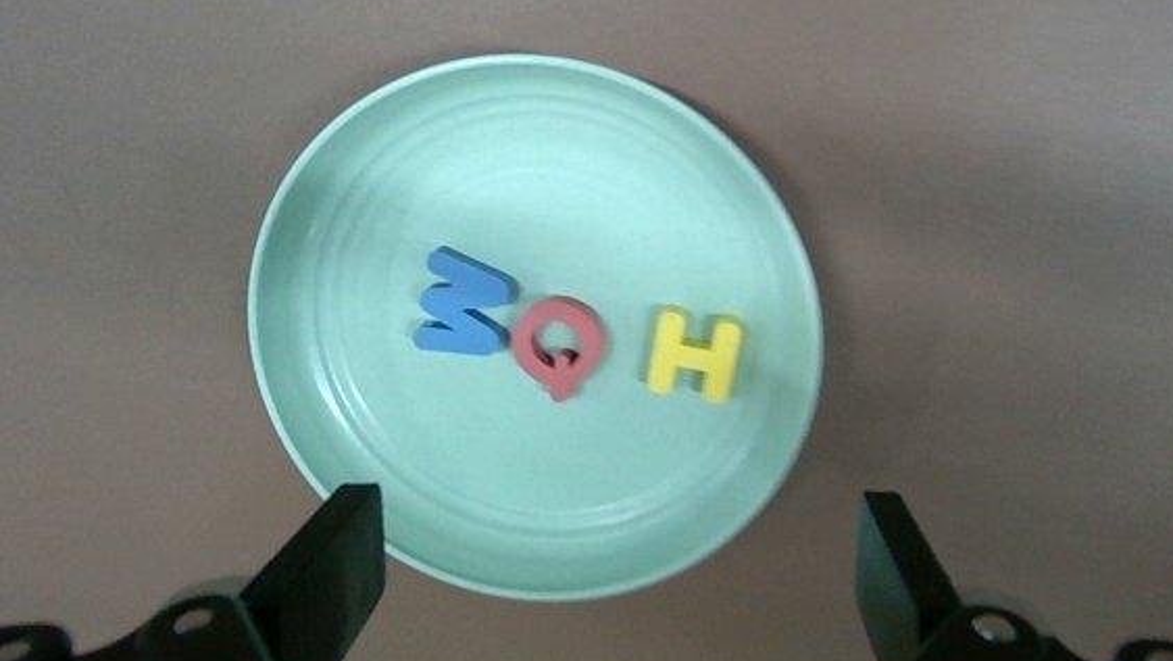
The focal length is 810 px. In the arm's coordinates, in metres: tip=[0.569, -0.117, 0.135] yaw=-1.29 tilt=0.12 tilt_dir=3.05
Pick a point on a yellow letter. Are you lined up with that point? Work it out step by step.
Yellow letter: at (715, 357)
Going straight down, the gripper lands at: (660, 326)
Offset right in the picture ≈ 0.019 m
Offset up in the picture ≈ -0.012 m
Picture right, in the arm's axes = (cos(yaw), sin(yaw)) = (cos(-1.29), sin(-1.29)) = (0.277, -0.961)
Picture up, in the arm's axes = (-sin(yaw), cos(yaw)) = (0.961, 0.277)
Move = offset right × picture right + offset up × picture up = 0.019 × (0.277, -0.961) + (-0.012) × (0.961, 0.277) = (-0.006, -0.022) m
Goal = tip + move = (0.569, -0.117) + (-0.006, -0.022) = (0.563, -0.139) m
Length of the move = √((-0.006)² + (-0.022)²) = 0.023 m
Lined up (within 0.02 m)? 0.023 ≥ 0.02, so no
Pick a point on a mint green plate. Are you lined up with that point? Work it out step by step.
Mint green plate: at (557, 169)
Going straight down, the gripper lands at: (660, 326)
Offset right in the picture ≈ -0.036 m
Offset up in the picture ≈ 0.056 m
Picture right, in the arm's axes = (cos(yaw), sin(yaw)) = (cos(-1.29), sin(-1.29)) = (0.277, -0.961)
Picture up, in the arm's axes = (-sin(yaw), cos(yaw)) = (0.961, 0.277)
Move = offset right × picture right + offset up × picture up = -0.036 × (0.277, -0.961) + 0.056 × (0.961, 0.277) = (0.044, 0.050) m
Goal = tip + move = (0.569, -0.117) + (0.044, 0.050) = (0.613, -0.067) m
Length of the move = √(0.044² + 0.050²) = 0.067 m
Lined up (within 0.02 m)? 0.067 ≥ 0.02, so no
